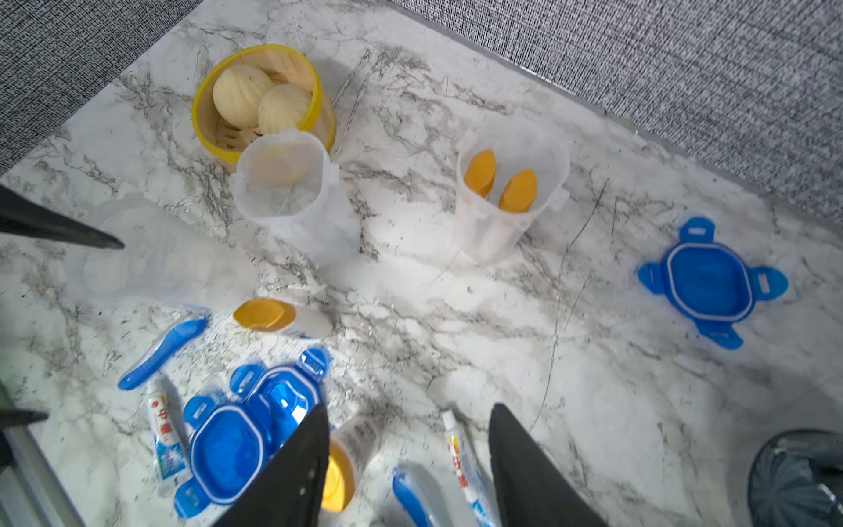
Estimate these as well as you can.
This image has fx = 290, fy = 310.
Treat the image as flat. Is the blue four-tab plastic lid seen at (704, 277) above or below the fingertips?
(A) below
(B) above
B
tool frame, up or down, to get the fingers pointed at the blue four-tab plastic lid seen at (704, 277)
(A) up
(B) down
B
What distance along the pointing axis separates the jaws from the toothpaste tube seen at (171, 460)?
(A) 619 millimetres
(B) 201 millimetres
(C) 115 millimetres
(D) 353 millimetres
C
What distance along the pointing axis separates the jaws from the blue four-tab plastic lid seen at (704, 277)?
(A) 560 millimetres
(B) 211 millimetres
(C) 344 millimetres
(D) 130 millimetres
B
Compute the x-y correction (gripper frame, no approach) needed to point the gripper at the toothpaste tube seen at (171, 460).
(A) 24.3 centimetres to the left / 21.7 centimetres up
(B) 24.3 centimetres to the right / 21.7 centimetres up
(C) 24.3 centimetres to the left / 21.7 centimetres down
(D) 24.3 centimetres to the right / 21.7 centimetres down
C
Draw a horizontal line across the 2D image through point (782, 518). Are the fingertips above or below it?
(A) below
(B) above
B
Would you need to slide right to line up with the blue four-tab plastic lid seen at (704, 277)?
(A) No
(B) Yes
B
